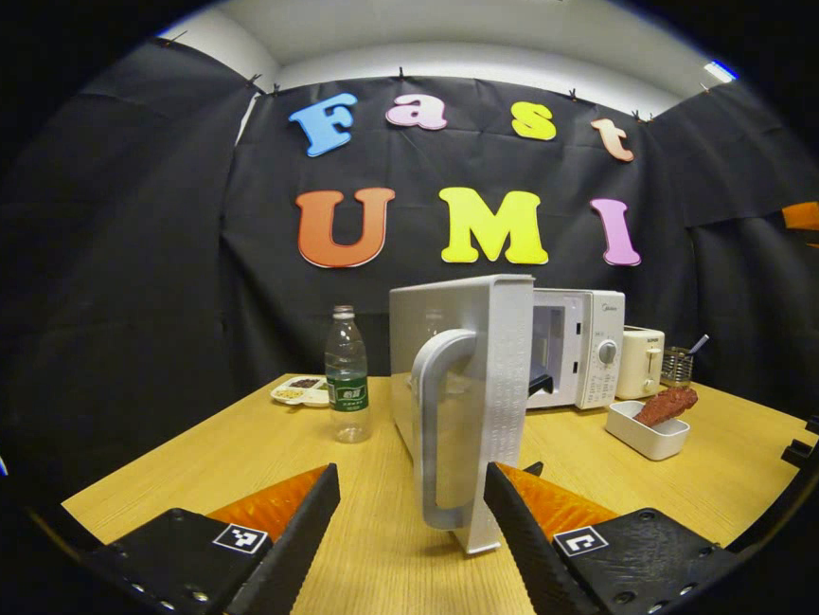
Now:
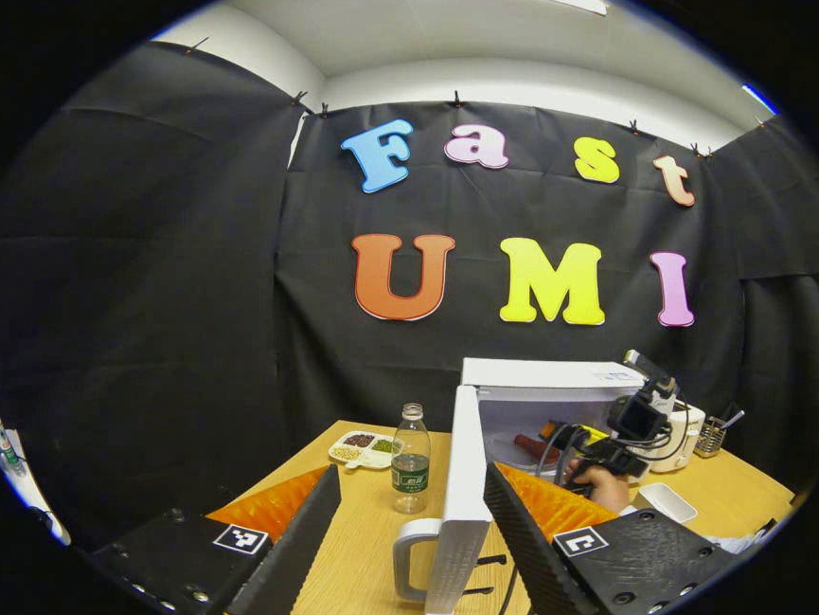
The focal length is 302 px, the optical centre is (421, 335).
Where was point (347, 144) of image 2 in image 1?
[294, 116]
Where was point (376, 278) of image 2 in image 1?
[318, 229]
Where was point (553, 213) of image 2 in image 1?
[491, 166]
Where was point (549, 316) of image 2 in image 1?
[491, 257]
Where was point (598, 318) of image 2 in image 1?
[542, 258]
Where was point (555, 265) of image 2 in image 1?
[494, 210]
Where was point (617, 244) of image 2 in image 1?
[557, 192]
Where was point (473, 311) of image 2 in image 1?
[415, 254]
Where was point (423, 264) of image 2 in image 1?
[364, 214]
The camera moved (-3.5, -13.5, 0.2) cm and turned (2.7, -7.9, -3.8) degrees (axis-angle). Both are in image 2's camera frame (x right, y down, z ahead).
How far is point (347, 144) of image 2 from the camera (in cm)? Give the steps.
In image 1: (294, 116)
Lens distortion: too large to triangulate
Depth ≈ 81.6 cm
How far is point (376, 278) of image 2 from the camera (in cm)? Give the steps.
In image 1: (318, 229)
Lens distortion: too large to triangulate
Depth ≈ 82.9 cm
